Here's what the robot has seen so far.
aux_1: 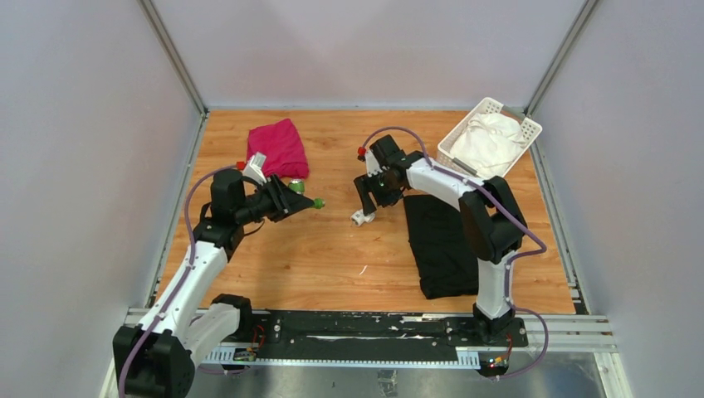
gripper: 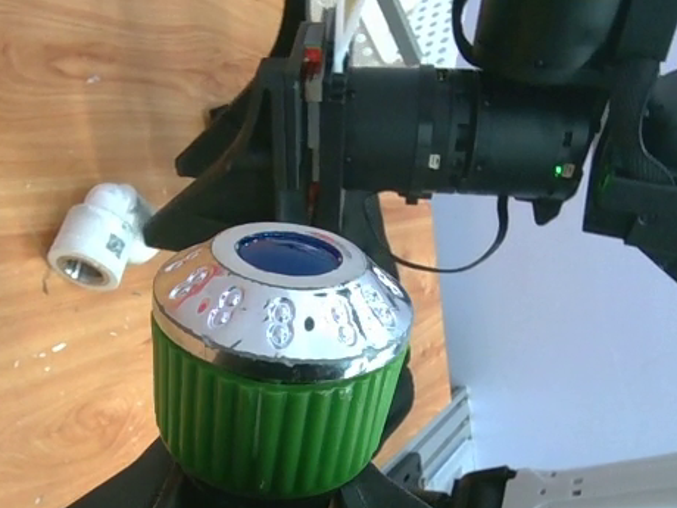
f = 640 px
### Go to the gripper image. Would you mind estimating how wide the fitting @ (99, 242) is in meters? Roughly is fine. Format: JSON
{"answer_m": 0.04}

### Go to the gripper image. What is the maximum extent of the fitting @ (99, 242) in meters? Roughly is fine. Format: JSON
{"answer_m": 0.06}

